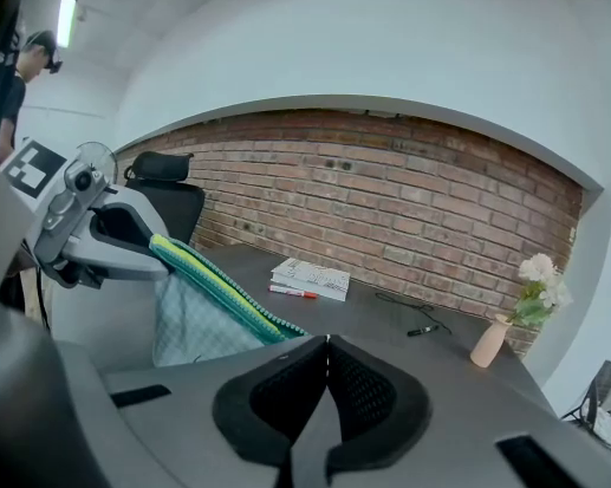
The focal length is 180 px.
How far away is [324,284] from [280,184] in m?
0.507

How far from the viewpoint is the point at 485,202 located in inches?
17.38

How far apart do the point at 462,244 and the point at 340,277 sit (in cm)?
47.1

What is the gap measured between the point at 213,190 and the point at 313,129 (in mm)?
693

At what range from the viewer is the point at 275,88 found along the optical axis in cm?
61.3

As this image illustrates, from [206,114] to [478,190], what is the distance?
1.368 m

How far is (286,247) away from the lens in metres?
0.830

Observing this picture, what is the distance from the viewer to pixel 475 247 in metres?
0.475

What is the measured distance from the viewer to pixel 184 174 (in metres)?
0.748

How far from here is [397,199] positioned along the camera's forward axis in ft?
1.940

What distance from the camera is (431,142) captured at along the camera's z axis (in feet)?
1.650

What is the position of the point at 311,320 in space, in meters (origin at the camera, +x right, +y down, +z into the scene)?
(0.011, 0.189, 0.418)

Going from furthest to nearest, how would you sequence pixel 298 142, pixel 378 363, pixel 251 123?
pixel 251 123 > pixel 298 142 > pixel 378 363

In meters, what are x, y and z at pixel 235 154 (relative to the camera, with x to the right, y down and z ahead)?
(-0.393, -0.492, 0.917)

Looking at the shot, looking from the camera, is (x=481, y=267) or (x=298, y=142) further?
(x=298, y=142)

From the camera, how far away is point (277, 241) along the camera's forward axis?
2.788 ft

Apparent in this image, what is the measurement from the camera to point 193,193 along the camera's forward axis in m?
0.807

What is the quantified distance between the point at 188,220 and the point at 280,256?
47.9 cm

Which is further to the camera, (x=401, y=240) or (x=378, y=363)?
(x=401, y=240)

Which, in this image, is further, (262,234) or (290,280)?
(262,234)

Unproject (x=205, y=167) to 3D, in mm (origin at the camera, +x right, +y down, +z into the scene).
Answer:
(-654, -488, 1050)

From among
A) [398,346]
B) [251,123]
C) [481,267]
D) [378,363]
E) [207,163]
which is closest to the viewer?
[378,363]

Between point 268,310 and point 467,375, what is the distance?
49.6 cm
